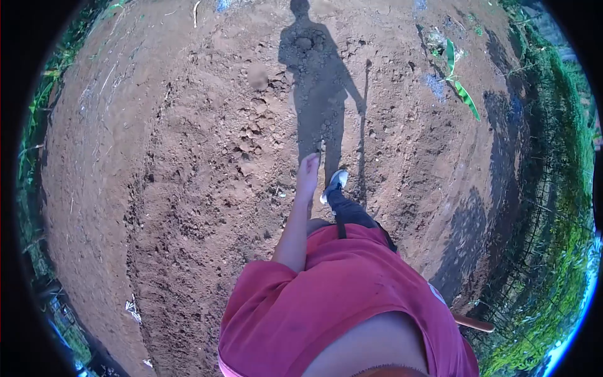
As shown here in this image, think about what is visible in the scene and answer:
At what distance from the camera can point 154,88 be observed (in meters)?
1.039

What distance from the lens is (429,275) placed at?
4.950ft

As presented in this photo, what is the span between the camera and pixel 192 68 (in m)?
1.003

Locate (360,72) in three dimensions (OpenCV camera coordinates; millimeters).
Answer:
(352, -891, 1202)

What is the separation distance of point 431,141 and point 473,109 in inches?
20.48

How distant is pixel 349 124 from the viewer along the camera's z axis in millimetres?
1313

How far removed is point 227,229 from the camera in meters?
1.305

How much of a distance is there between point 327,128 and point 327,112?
4.96 inches

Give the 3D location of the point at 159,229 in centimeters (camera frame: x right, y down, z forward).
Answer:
(-127.0, 30.1, 121.1)

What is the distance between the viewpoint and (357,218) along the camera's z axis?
71.3 centimetres

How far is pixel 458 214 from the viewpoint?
4.739 feet

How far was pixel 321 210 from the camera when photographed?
135.2 centimetres

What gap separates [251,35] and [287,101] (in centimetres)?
68.2

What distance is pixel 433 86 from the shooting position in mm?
1244

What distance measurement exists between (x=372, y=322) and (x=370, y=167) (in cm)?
129.3

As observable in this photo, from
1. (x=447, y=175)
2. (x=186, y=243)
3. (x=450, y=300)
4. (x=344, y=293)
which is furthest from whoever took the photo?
(x=450, y=300)

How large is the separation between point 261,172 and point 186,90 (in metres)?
0.857

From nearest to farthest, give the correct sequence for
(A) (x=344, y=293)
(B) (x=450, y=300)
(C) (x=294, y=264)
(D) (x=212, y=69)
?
(A) (x=344, y=293), (C) (x=294, y=264), (D) (x=212, y=69), (B) (x=450, y=300)

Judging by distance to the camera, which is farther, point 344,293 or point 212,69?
point 212,69

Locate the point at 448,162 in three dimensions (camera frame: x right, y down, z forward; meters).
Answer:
(1.168, -0.259, 1.347)

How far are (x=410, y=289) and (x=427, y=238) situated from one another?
59.95 inches

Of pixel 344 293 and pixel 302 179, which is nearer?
pixel 344 293

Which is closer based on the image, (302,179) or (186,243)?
(302,179)
